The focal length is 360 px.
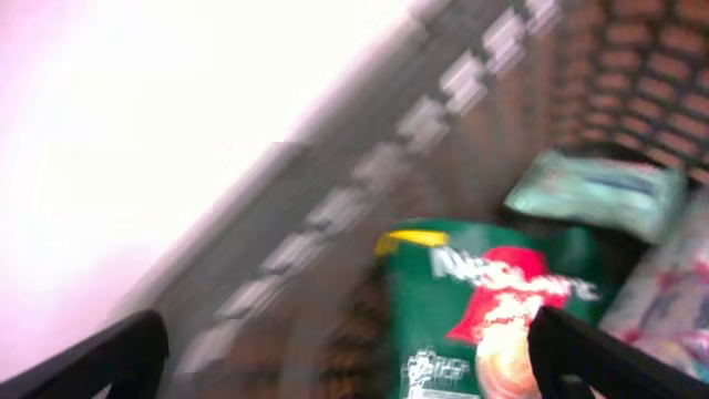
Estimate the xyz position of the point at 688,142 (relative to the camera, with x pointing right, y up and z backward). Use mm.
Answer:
(264, 46, -282)

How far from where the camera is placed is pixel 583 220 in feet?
1.045

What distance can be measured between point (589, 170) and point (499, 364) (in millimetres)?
199

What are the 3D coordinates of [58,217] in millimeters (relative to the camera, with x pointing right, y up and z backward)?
(-203, -12, -243)

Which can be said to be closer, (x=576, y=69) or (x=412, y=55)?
(x=412, y=55)

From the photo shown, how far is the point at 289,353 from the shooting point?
0.270 metres

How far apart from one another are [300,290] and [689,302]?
0.814ft

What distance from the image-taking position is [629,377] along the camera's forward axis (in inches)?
2.51

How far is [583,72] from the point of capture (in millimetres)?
281

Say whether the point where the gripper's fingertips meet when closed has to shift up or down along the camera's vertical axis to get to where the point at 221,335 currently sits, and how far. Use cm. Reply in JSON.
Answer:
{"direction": "down", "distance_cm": 5.2}

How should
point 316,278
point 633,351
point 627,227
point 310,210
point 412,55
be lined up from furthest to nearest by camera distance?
point 627,227
point 316,278
point 310,210
point 412,55
point 633,351

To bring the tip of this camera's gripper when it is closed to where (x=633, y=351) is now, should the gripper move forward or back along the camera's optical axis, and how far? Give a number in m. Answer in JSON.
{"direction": "back", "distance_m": 0.027}

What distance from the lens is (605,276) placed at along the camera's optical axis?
0.286 meters

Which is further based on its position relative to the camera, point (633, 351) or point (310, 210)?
point (310, 210)

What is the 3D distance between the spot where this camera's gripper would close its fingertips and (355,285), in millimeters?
205

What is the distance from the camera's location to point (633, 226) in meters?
0.300

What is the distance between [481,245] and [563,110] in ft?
0.477

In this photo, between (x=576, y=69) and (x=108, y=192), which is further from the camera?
(x=576, y=69)

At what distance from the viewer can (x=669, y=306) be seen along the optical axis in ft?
0.742

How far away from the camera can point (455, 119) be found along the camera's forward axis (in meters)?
0.250

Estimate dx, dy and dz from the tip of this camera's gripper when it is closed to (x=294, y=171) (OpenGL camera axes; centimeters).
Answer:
(-3.1, 4.9, -9.5)

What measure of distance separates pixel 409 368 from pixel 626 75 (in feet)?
0.894

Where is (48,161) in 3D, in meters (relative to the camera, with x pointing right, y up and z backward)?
(-0.190, 0.024, -0.220)

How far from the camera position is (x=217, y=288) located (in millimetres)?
203

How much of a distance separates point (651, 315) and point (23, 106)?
1.314 ft

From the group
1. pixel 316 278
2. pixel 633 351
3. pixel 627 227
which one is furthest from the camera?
pixel 627 227

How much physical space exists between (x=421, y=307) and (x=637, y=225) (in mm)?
207
